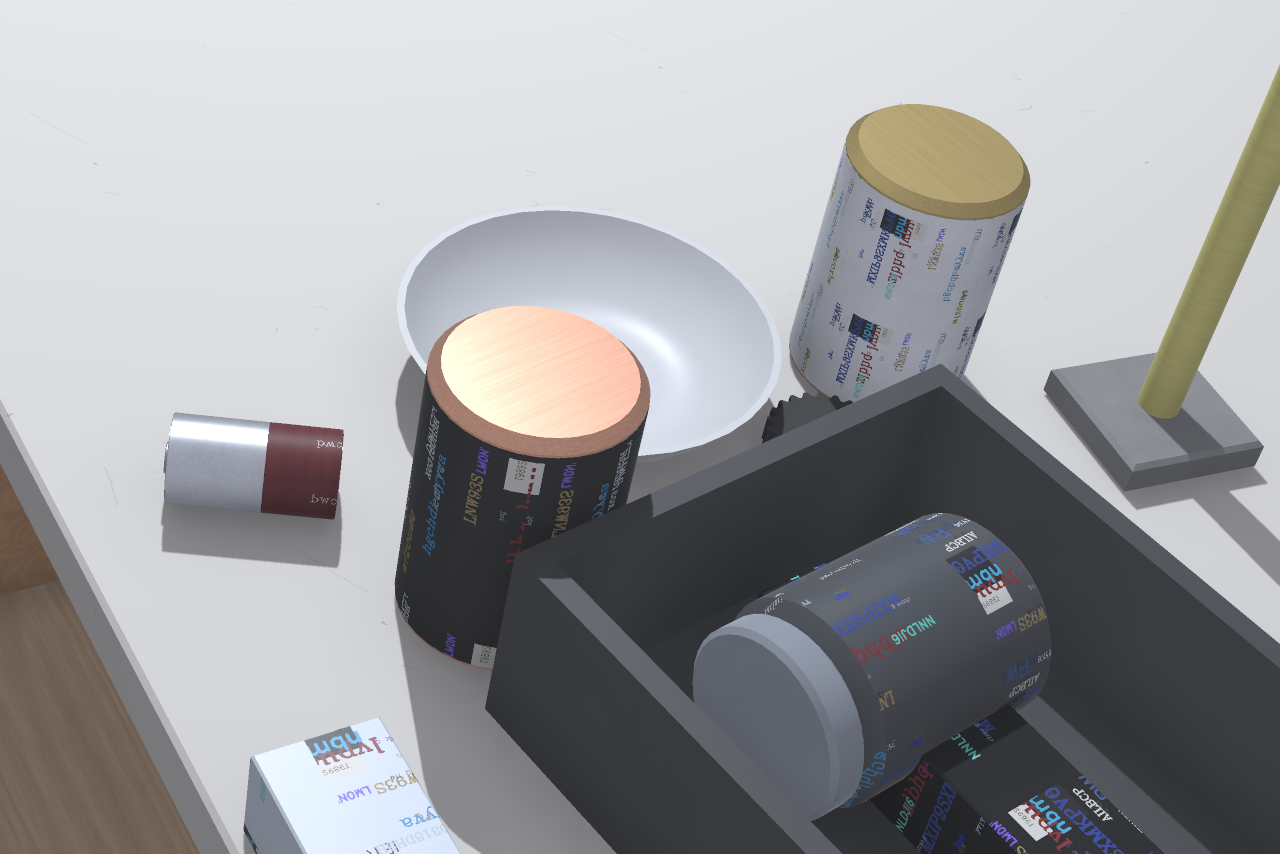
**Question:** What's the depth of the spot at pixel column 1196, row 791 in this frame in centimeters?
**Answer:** 79.0 cm

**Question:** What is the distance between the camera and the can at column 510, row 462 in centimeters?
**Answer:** 71.3 cm

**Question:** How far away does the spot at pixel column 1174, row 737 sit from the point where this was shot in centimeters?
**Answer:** 79.0 cm

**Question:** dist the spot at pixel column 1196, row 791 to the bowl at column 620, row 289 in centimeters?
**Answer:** 31.2 cm

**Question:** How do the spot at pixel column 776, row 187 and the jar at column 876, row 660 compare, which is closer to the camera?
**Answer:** The jar at column 876, row 660

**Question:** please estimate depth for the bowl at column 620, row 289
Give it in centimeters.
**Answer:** 93.8 cm

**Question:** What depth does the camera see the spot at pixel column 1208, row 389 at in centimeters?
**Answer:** 95.1 cm

